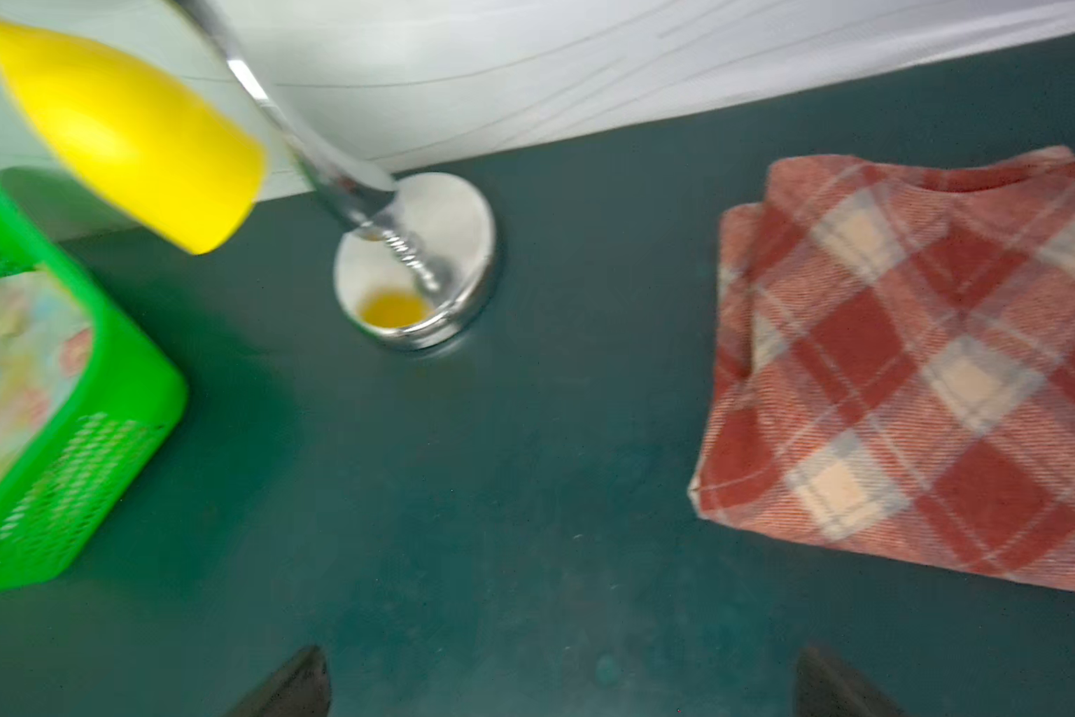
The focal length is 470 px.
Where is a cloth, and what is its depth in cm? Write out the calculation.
Position in the image: (961, 386)
Edges: (950, 171), (950, 567)
Apparent size = 567 − 171 = 396 px
True size ≈ 22.1 cm
Depth = focal length × true size ÷ apparent size = 470 × 22.1 ÷ 396 = 26.2 cm
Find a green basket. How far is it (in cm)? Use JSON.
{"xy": [1, 531], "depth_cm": 35.7}
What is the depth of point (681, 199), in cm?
37.2
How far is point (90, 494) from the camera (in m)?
0.40
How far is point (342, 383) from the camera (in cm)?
40.6
